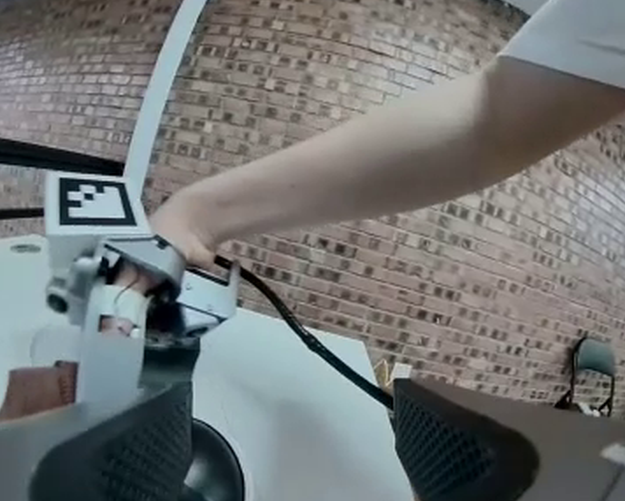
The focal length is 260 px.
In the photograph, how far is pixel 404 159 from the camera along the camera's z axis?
0.17 m

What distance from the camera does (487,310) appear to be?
113.4cm

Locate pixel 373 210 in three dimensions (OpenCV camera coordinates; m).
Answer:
(0.045, -0.030, 0.196)

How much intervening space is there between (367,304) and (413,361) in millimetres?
375

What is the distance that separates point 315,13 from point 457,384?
190.1 cm

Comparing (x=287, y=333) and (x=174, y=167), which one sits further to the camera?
(x=174, y=167)

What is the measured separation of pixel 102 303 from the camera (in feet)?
0.38

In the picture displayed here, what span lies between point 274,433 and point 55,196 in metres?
0.26

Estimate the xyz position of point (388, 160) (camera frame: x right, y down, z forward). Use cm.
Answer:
(5.2, -6.1, 17.3)

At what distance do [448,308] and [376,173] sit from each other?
3.819 ft

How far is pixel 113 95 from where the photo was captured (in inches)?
40.59

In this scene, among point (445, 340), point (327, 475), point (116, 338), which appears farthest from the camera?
point (445, 340)

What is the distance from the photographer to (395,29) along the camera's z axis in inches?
38.46

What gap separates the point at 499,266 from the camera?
1107 mm

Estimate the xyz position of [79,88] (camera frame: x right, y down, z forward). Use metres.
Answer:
(-1.253, -0.897, 1.021)

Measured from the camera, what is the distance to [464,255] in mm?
1105

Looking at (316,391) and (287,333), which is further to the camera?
(287,333)

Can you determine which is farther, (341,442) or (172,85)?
(172,85)

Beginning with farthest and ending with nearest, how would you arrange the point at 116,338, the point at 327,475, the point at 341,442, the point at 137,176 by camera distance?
the point at 137,176
the point at 341,442
the point at 327,475
the point at 116,338

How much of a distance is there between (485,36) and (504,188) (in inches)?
29.93

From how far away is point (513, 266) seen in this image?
1105 millimetres

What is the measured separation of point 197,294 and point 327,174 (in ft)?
0.41

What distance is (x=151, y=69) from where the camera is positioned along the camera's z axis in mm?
1014
